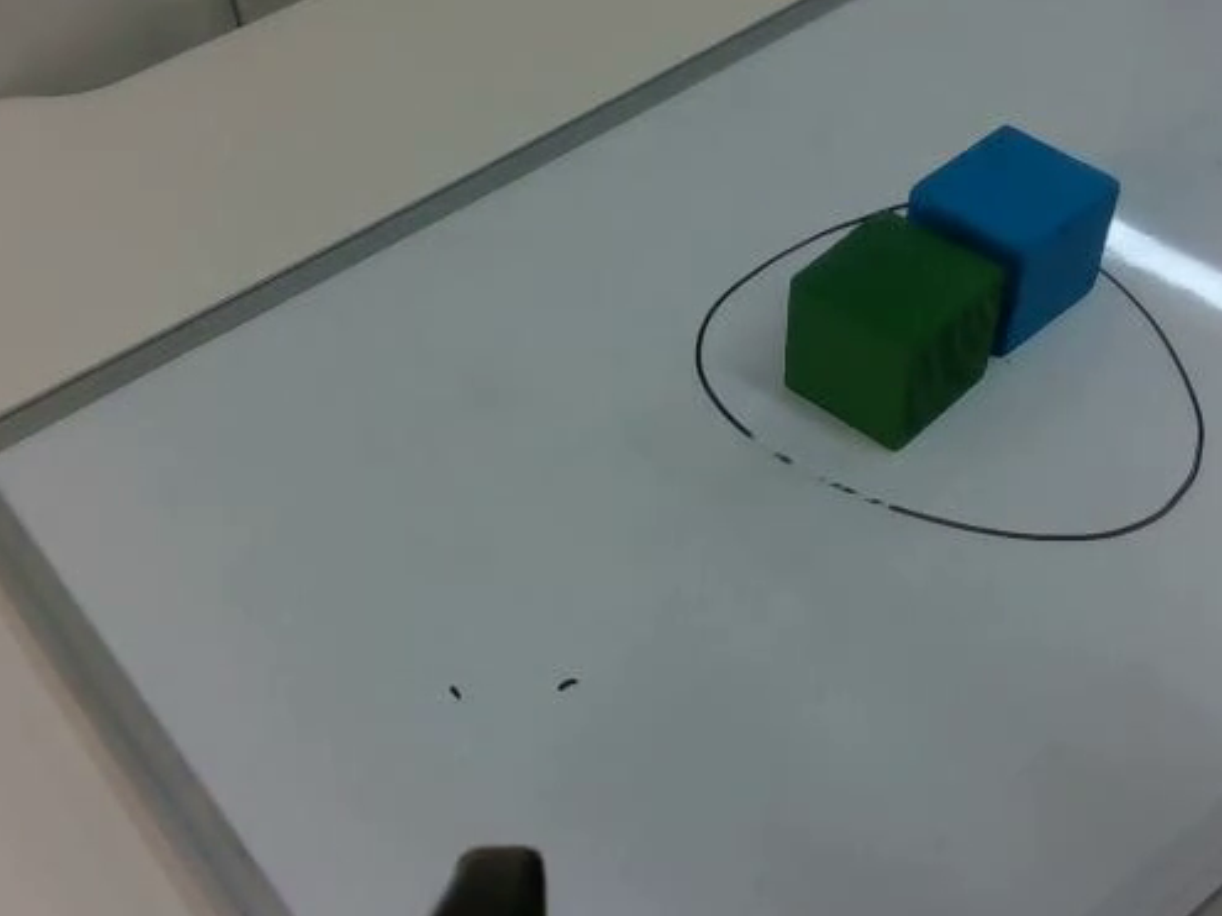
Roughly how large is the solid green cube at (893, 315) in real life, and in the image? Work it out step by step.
Real size ≈ 6.6 cm
Endpoints: (843, 420), (932, 235)
Size in pixels = √((932 - 843)² + (420 - 235)²) = 205 px
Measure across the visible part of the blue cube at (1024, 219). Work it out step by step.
Real size ≈ 6.5 cm
Endpoints: (975, 144), (1076, 299)
Size in pixels = √((1076 - 975)² + (299 - 144)²) = 185 px
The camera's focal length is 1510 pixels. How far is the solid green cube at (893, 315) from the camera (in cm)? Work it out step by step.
Distance = focal length · real size / size in pixels = 1510 · 6.6 / 205 = 48.6 cm
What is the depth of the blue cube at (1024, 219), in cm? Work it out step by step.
Distance = focal length · real size / size in pixels = 1510 · 6.5 / 185 = 53.1 cm
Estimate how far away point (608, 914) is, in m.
0.410
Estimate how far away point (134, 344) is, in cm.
57.7
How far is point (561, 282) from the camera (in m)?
0.579
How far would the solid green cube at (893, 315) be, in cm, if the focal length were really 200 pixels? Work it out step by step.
Distance = focal length · real size / size in pixels = 200 · 6.6 / 205 = 6.4 cm
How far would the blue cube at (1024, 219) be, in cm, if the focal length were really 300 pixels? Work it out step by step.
Distance = focal length · real size / size in pixels = 300 · 6.5 / 185 = 10.5 cm
